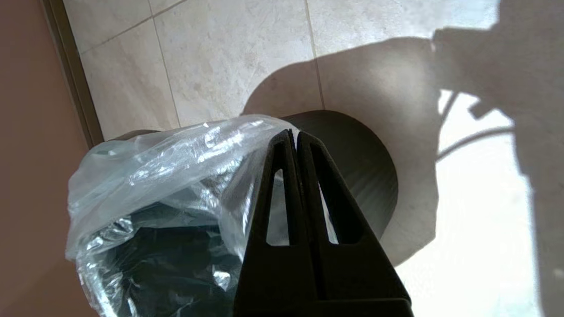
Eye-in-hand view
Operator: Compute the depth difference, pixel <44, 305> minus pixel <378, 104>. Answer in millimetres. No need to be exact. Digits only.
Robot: 310
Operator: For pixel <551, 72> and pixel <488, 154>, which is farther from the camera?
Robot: pixel <488, 154>
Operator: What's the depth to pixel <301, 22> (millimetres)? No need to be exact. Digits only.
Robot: 420
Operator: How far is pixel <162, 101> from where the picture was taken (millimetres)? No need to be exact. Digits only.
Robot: 643
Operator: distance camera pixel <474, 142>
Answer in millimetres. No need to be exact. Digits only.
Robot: 356
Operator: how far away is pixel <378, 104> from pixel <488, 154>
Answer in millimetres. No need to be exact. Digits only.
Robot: 129
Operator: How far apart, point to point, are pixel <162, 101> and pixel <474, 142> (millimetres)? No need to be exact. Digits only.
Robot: 537
